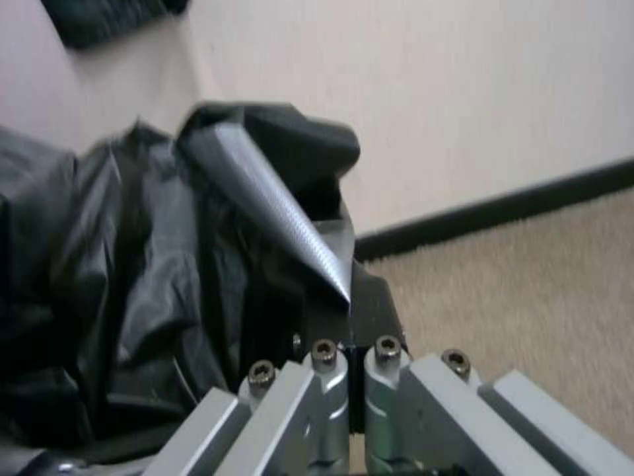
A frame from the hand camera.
Please report the distance between the lens and the point at (129, 73). Measure in mm.
=> 453 millimeters or so.
I need the actual distance from the point at (129, 73) to the point at (611, 34), not the on-screen one. Measure in mm.
=> That's roughly 755 millimeters.
How far off is the point at (71, 34) from whoever took this picture (mm)?
=> The point at (71, 34) sits about 418 millimeters away.
What's the camera depth reading for the point at (90, 70) (mm)?
=> 444 millimeters, roughly.
What is the distance between the camera and the point at (161, 107) (mm)?
=> The point at (161, 107) sits about 483 millimeters away.
what depth is the point at (611, 34) at
Measure in mm.
=> 523 millimeters from the camera.
